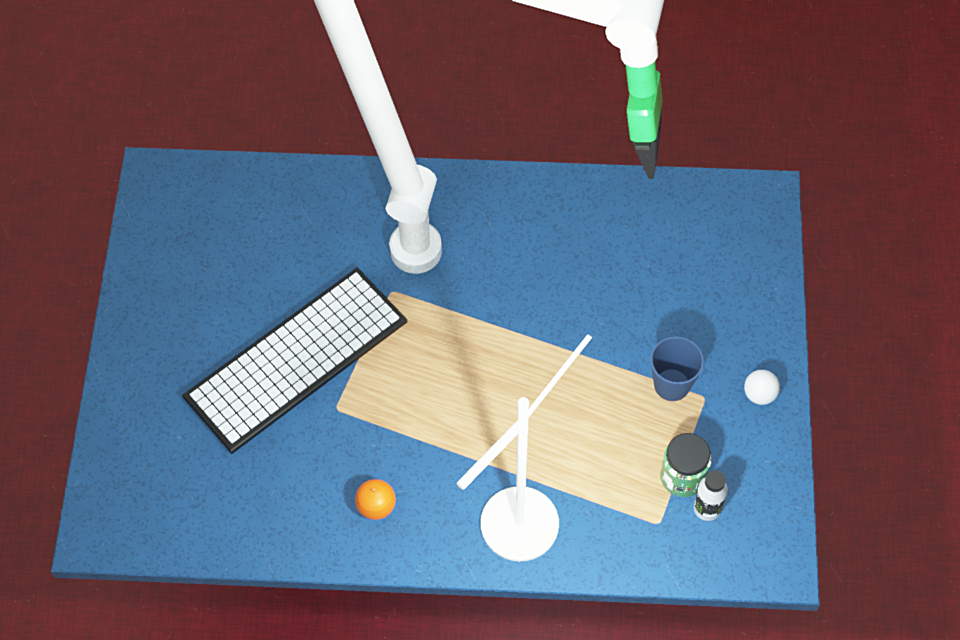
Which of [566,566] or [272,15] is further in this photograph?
[272,15]

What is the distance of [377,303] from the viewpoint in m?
2.794

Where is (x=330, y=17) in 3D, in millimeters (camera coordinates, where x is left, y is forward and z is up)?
(201, 2301, 406)

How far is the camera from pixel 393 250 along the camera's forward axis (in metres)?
2.821

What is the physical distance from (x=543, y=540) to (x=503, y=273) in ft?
1.570

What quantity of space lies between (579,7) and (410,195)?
0.533 meters

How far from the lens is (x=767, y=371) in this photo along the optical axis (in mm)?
2696

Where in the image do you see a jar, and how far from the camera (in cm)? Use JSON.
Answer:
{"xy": [685, 464], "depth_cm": 256.9}

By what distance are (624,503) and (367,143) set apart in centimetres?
134.4

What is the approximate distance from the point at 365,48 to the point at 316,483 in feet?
2.297

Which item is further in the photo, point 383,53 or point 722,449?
point 383,53

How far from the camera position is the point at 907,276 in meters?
3.544

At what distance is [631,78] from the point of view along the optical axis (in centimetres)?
233.5

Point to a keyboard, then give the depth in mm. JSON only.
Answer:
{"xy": [294, 360], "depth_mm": 2746}

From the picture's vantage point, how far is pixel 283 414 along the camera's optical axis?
106.84 inches

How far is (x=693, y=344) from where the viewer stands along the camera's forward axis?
2.673 meters

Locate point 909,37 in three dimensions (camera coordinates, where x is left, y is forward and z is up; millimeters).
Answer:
(-961, 3834, 632)

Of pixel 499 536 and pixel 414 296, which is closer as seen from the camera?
pixel 499 536

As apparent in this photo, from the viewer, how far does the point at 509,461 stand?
8.786 feet
